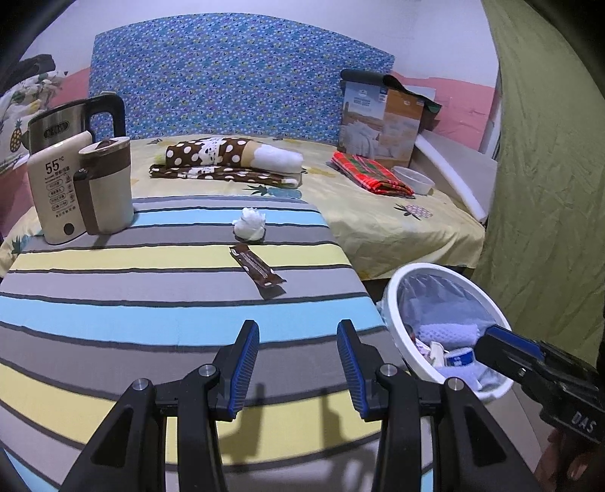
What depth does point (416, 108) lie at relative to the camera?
3.070 ft

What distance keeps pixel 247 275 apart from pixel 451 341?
1.073 ft

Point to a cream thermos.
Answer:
[56,189]

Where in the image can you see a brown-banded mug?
(107, 186)

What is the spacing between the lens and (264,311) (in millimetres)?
225

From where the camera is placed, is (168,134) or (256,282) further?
(168,134)

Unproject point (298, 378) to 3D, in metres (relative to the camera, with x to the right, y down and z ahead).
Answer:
(-0.001, 0.092, 0.176)

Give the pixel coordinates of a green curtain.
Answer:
(548,189)

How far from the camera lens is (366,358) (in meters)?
0.086

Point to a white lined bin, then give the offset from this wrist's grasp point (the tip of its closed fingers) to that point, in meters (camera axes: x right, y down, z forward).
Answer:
(397, 314), offset (0.110, 0.020, 0.113)

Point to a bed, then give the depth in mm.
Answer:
(397, 223), 649 mm

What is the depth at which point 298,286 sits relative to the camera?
26.1cm

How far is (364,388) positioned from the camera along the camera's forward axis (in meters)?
0.071

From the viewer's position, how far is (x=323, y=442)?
0.444 feet

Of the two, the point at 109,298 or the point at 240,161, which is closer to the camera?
the point at 109,298

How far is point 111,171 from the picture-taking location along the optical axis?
217 millimetres

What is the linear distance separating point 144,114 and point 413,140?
5.122 feet

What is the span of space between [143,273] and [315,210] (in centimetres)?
30.9

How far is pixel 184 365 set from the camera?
0.532ft

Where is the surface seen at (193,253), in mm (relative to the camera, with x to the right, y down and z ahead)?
(-133, -15, 270)

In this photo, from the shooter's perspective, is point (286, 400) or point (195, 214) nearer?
point (286, 400)

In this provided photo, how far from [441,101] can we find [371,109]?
0.511 metres

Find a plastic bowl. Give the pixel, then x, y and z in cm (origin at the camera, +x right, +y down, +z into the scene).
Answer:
(414, 179), at (55.7, -41.7, 98.5)
